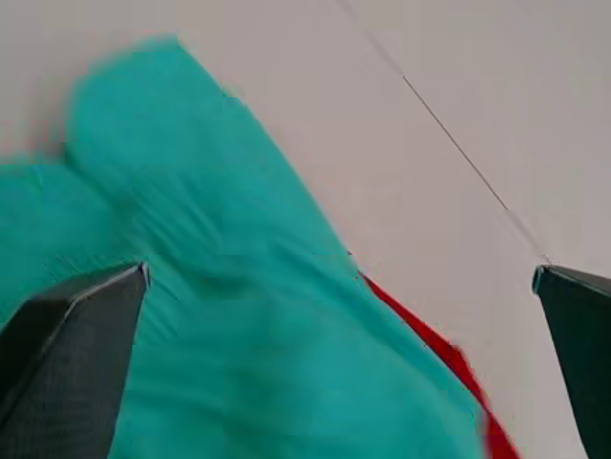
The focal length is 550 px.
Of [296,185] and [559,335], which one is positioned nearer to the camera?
[559,335]

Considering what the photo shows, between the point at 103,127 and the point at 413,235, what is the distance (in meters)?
0.156

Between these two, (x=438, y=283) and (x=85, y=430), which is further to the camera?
(x=438, y=283)

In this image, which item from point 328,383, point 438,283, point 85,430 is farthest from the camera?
point 438,283

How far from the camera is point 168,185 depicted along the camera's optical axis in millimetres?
181

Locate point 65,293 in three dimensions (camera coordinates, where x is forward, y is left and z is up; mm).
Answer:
(79, 34, -9)

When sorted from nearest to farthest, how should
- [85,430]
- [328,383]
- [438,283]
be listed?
[85,430] < [328,383] < [438,283]

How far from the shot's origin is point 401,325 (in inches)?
7.56

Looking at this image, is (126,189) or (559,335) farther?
(126,189)

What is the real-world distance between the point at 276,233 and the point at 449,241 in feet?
0.427

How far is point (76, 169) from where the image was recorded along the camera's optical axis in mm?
178

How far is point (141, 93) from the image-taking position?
19.7 centimetres

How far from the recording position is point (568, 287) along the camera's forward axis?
9.3 centimetres

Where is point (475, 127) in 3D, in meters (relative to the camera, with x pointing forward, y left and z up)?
(0.339, -0.105, 0.063)

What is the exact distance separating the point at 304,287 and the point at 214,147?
2.31 inches

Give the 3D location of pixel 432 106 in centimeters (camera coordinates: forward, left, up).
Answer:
(33.0, -7.6, 7.4)

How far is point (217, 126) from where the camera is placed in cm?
20.1

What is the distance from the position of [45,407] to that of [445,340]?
0.203m

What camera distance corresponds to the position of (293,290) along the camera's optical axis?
18.2 centimetres

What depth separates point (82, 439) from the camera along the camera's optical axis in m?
0.074

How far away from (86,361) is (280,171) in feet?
0.444

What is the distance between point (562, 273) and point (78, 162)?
147 millimetres

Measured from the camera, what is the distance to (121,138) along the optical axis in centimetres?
18.5
